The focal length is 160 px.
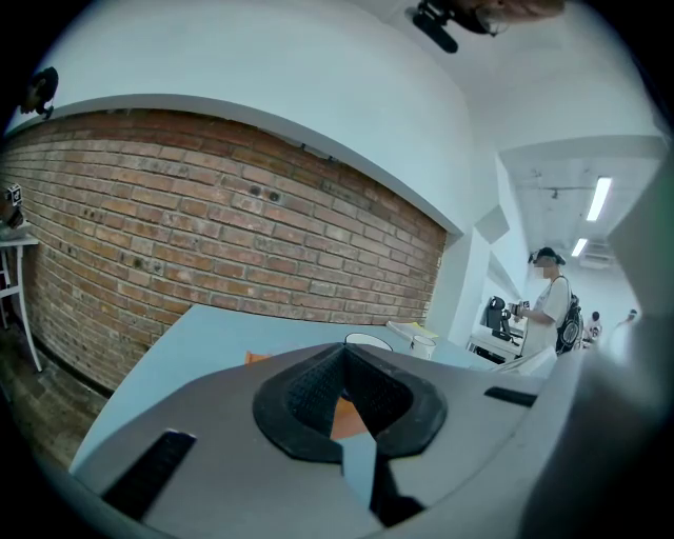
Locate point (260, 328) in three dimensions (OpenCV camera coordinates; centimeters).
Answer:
(-25.2, 19.4, 45.7)

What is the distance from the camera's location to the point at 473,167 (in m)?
0.81

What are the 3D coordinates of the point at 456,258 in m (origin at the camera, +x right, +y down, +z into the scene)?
(0.738, -0.060, 0.878)

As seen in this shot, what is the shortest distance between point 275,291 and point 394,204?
67.5 centimetres

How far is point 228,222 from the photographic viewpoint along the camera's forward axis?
463mm

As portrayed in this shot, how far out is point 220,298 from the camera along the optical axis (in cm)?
47.8

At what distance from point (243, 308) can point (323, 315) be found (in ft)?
1.04

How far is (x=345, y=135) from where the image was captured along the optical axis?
45.6 cm

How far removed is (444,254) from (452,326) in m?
0.47

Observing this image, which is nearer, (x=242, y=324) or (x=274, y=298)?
(x=242, y=324)

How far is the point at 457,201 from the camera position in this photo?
768 millimetres

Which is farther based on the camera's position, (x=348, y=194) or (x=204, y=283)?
(x=348, y=194)

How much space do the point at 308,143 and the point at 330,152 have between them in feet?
0.28

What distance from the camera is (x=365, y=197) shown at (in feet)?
2.20

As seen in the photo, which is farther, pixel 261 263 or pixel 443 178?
pixel 443 178

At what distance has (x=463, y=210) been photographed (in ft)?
2.64

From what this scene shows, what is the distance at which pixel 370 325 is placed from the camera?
0.76m
